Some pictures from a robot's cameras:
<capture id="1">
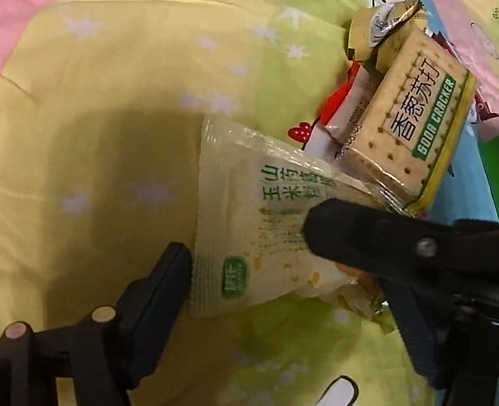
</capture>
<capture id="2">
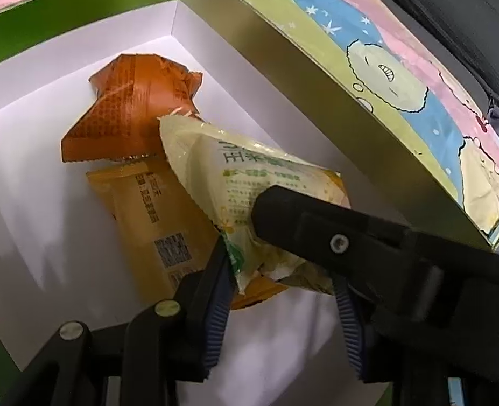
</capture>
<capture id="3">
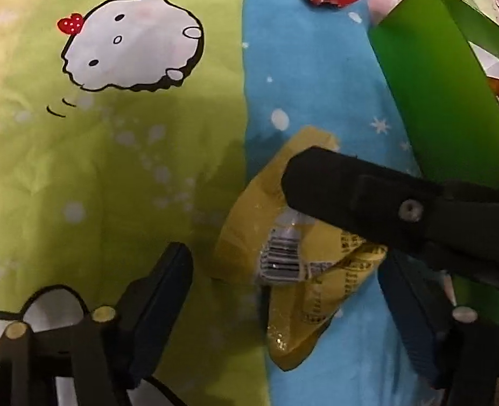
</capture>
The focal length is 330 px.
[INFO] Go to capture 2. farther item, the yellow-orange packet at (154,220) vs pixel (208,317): The yellow-orange packet at (154,220).
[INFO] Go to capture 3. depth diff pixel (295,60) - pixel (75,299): 8.1 cm.
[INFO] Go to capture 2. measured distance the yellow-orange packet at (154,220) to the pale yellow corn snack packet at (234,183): 5.3 cm.
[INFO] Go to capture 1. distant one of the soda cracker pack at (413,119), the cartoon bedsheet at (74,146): The soda cracker pack.
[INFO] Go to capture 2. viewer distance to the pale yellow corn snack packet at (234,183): 11.0 cm.
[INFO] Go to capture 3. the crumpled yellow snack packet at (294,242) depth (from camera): 10.3 cm.
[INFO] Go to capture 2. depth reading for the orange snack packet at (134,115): 14.2 cm.
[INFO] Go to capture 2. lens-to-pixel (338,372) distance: 16.4 cm.
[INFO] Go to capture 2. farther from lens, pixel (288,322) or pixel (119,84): Pixel (288,322).
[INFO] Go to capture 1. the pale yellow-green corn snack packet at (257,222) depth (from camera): 12.5 cm.
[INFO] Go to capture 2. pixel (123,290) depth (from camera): 15.3 cm.
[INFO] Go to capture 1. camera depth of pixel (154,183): 12.5 cm.
